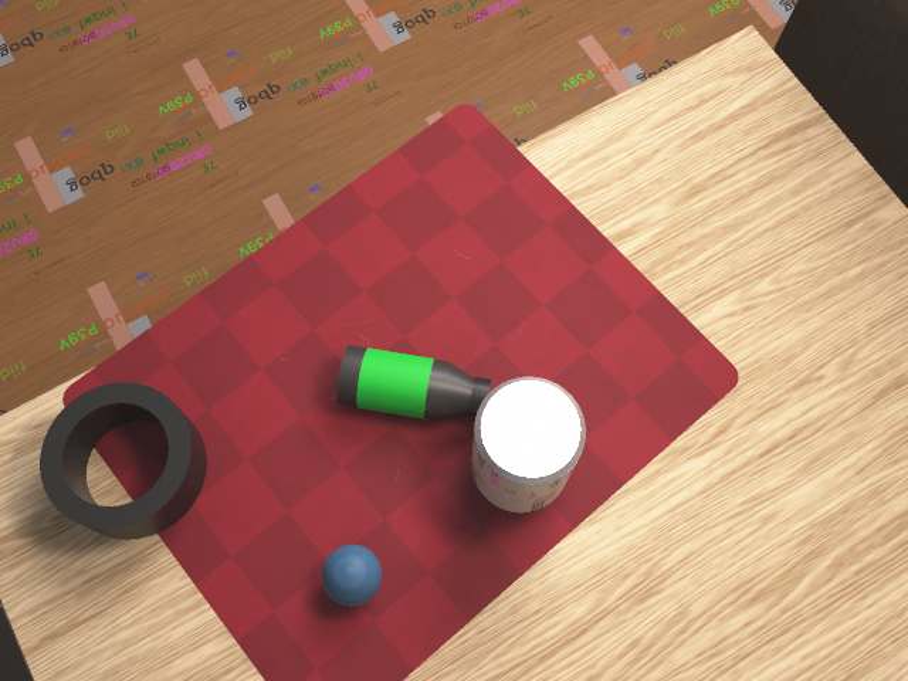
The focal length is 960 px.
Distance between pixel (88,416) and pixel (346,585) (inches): 9
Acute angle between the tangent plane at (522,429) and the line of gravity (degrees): 90
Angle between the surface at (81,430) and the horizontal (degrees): 89
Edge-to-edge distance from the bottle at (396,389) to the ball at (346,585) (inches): 4
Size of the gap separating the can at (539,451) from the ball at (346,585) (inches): 4
